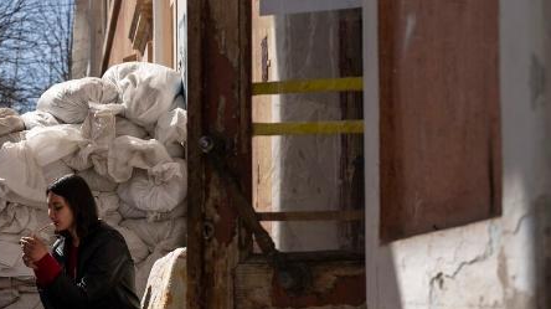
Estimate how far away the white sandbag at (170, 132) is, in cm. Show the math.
Opposite edges: (177, 107), (177, 157)
Physical size ≈ 24.9 cm
Size in pixels = 157 − 107 = 50 px
Focal length ≈ 1580 px
Distance = focal length × physical size ÷ size in pixels = 1580 × 24.9 ÷ 50 = 786.8 cm
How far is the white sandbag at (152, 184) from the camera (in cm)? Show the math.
Opposite edges: (117, 193), (186, 171)
Physical size ≈ 35.6 cm
Size in pixels = √((186 − 117)² + (193 − 171)²) = 72 px
Distance = focal length × physical size ÷ size in pixels = 1580 × 35.6 ÷ 72 = 781.2 cm
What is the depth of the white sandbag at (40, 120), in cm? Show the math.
Opposite edges: (24, 127), (59, 121)
Physical size ≈ 18.3 cm
Size in pixels = √((59 − 24)² + (127 − 121)²) = 36 px
Distance = focal length × physical size ÷ size in pixels = 1580 × 18.3 ÷ 36 = 803.2 cm
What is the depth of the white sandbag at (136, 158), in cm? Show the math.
Opposite edges: (107, 159), (173, 159)
Physical size ≈ 32.4 cm
Size in pixels = 173 − 107 = 66 px
Distance = focal length × physical size ÷ size in pixels = 1580 × 32.4 ÷ 66 = 775.6 cm
